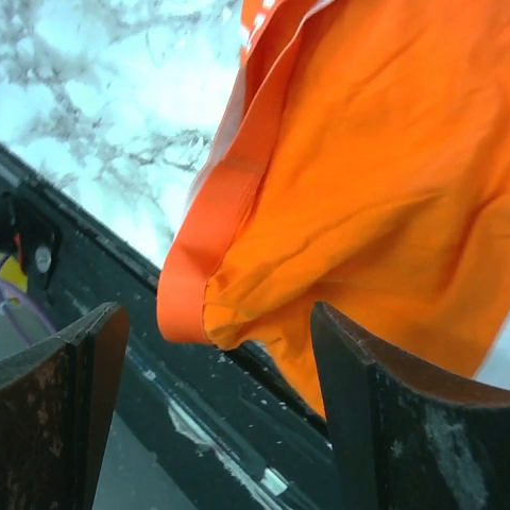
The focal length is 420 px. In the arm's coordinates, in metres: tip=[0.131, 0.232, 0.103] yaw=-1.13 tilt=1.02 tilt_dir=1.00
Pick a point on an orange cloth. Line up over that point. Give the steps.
Orange cloth: pixel (386, 180)
Going straight down, the gripper lands at: (311, 291)
Offset right in the image: about 0.032 m
Offset up in the image: about 0.050 m
Image right, in the arm's axes = (cos(yaw), sin(yaw)) = (cos(-1.13), sin(-1.13)) = (0.427, -0.904)
Image up, in the arm's axes = (-sin(yaw), cos(yaw)) = (0.904, 0.427)
Move = offset right * image right + offset up * image up = 0.032 * (0.427, -0.904) + 0.050 * (0.904, 0.427) = (0.059, -0.008) m
Target = tip + move = (0.131, 0.232) + (0.059, -0.008) = (0.190, 0.224) m
Distance to move = sqrt(0.059^2 + (-0.008)^2) = 0.060 m
Lined up before moving (within 0.02 m)? 0.060 >= 0.02, so no
